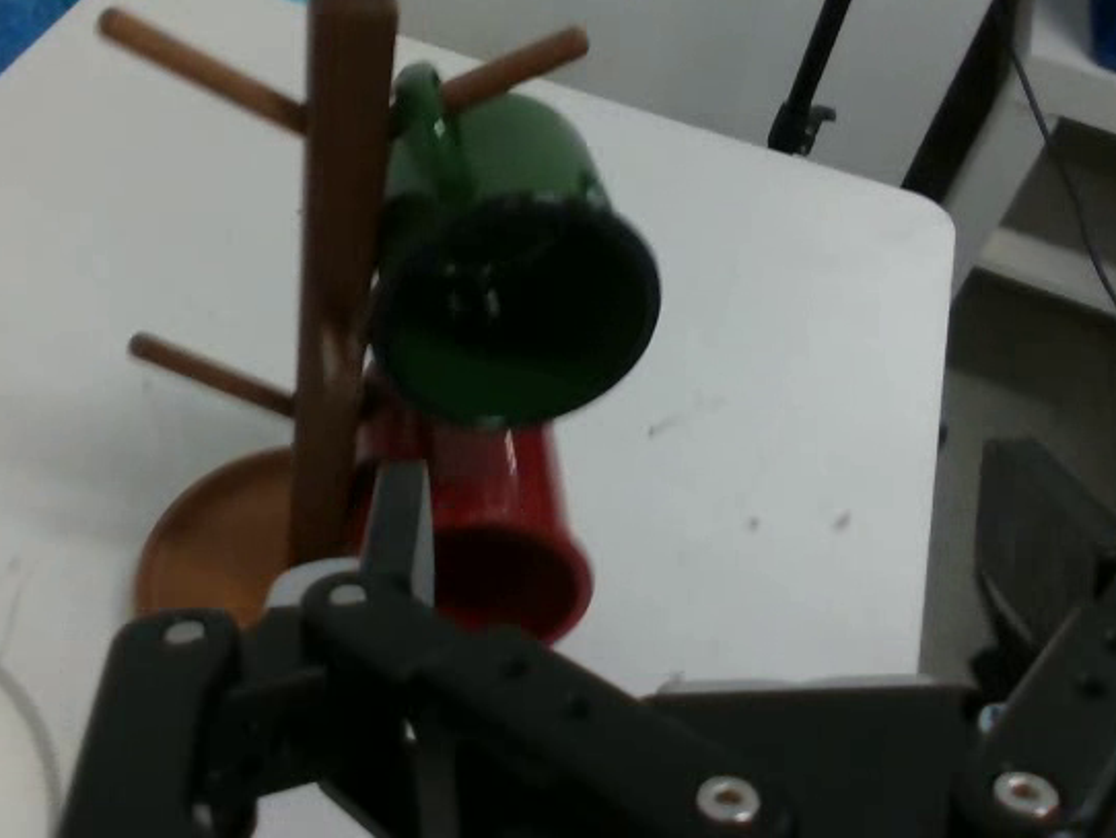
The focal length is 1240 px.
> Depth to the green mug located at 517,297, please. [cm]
44.0 centimetres
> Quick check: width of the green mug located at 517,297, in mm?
82 millimetres
